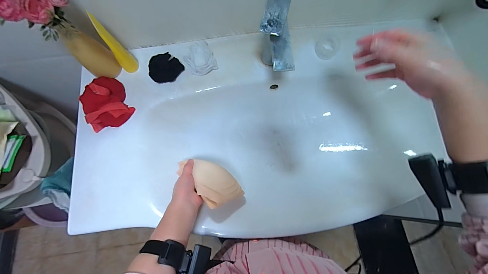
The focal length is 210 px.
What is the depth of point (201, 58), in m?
0.505
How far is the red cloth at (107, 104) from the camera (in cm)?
49.5
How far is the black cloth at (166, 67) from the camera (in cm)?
52.9
